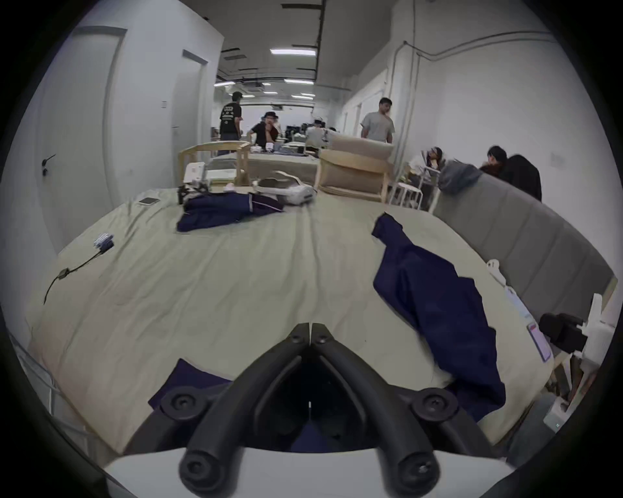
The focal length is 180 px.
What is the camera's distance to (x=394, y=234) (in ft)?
1.91

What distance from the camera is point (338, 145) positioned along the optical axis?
3.436 ft

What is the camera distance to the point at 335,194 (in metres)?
1.26

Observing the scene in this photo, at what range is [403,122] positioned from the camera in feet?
9.04

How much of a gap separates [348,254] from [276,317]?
285mm

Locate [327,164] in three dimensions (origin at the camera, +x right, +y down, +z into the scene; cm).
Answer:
(10.8, -57.6, 115.4)

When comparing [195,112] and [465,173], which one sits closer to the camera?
[465,173]

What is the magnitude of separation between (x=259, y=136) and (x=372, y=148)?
246.8cm

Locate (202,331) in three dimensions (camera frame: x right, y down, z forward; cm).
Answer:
(-18.7, 14.2, 26.3)

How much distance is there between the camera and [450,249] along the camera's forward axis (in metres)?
0.65

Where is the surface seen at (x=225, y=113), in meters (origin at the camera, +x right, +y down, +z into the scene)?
(-1.532, -2.418, 2.459)

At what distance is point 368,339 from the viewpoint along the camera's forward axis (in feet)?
0.98

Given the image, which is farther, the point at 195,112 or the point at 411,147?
the point at 411,147

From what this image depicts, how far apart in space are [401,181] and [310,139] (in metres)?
2.59

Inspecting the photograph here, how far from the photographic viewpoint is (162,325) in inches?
9.76

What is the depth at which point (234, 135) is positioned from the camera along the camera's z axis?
2744mm

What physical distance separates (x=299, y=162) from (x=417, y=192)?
143.5cm

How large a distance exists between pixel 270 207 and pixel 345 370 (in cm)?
69.1

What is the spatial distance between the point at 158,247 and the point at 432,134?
4.03 meters

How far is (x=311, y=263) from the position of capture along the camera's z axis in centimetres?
46.5

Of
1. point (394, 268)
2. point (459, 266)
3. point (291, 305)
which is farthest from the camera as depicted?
point (459, 266)

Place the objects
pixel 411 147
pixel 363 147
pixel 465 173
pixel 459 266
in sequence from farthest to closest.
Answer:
1. pixel 411 147
2. pixel 363 147
3. pixel 465 173
4. pixel 459 266

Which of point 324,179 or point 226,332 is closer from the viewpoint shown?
point 226,332
